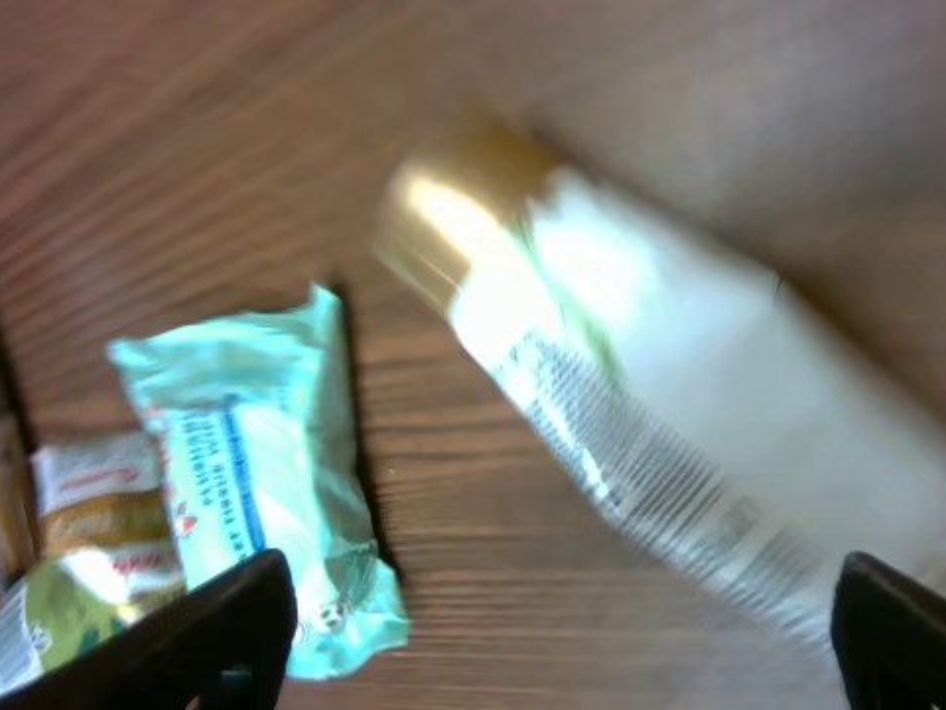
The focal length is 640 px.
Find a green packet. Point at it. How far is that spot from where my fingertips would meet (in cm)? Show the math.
Where the fingertips would meet: pixel (558, 587), depth ≈ 9.5 cm
Green packet: pixel (235, 381), depth ≈ 19.2 cm
Forward = object depth - fingertip depth = 19.2 - 9.5 = 9.7 cm
Right of the fingertips ≈ -9.8 cm
Down from the fingertips ≈ -2.6 cm
Straight-line distance = √(forward² + right² + down²) = √(9.7² + (-9.8)² + (-2.6)²) = 14.0 cm
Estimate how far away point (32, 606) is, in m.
0.221
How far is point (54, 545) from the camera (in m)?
0.194
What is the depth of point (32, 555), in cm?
26.0
